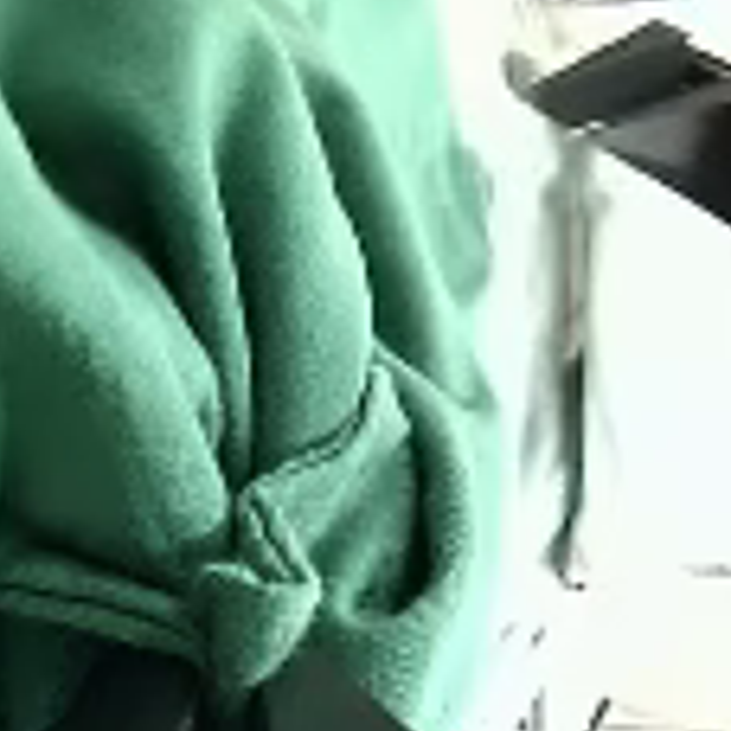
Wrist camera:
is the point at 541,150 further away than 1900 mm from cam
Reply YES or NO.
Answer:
NO
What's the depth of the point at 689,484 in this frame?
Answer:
1022 mm
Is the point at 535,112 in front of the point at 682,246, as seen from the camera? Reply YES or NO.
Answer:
YES
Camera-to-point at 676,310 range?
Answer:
980 mm
